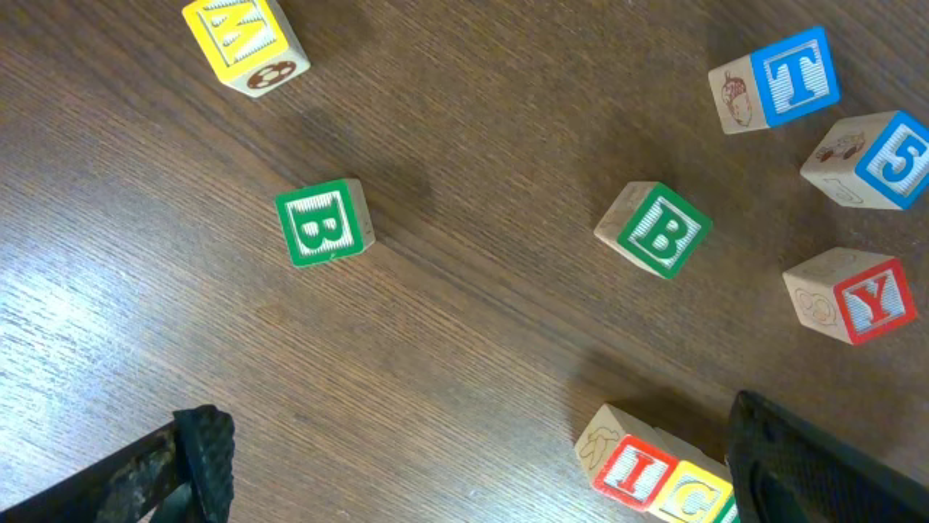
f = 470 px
Operator: Scanning the photo from top to bottom, do you reach the block @ [865, 166] before the wooden cube @ [846, 285]?
Robot: yes
Operator: If fog creeps into the image from the bottom edge, which of the block @ [865, 166] or the wooden cube @ [846, 285] is swallowed first?
Robot: the wooden cube
Operator: With col = int(2 * x / width), which index would the wooden cube @ [846, 285] get, column 1 or column 0?
Robot: column 1
